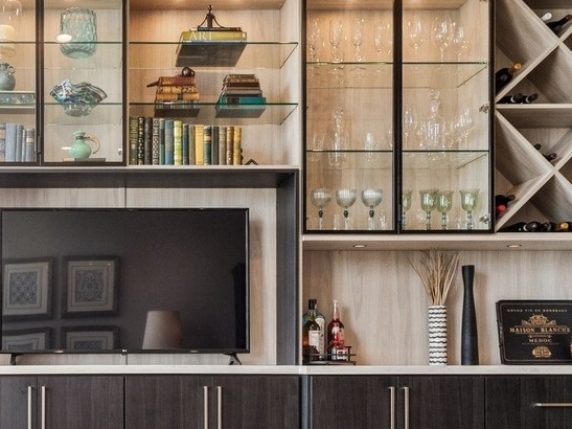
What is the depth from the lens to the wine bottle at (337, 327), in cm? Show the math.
Opposite edges: (336, 299), (339, 362)
Physical size across the line of sight ≈ 30.5 cm
Size in the image = √((339 − 336)² + (362 − 299)²) = 63 px
Focal length ≈ 790 px
Depth = focal length × physical size ÷ size in the image = 790 × 30.5 ÷ 63 = 382.5 cm
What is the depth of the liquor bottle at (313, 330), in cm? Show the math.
Opposite edges: (312, 298), (314, 362)
Physical size across the line of sight ≈ 31.2 cm
Size in the image = √((314 − 312)² + (362 − 298)²) = 64 px
Depth = focal length × physical size ÷ size in the image = 790 × 31.2 ÷ 64 = 385.1 cm
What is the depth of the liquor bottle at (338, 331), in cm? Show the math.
Opposite edges: (336, 299), (339, 362)
Physical size across the line of sight ≈ 30.5 cm
Size in the image = √((339 − 336)² + (362 − 299)²) = 63 px
Depth = focal length × physical size ÷ size in the image = 790 × 30.5 ÷ 63 = 382.5 cm
